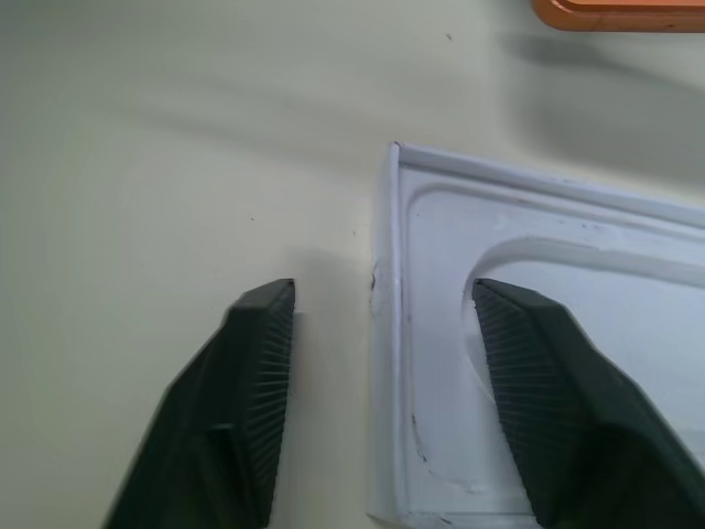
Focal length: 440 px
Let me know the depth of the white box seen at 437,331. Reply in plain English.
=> 97 millimeters, roughly.
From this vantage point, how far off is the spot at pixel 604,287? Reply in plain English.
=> I'd estimate 120 millimeters.
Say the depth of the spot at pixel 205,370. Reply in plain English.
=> 67 millimeters.
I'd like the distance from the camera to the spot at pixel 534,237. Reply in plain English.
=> It's about 114 millimeters away.
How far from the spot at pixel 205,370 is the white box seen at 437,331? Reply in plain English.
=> Best guess: 51 millimeters.
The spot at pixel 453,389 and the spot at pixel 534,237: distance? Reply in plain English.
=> Close to 48 millimeters.
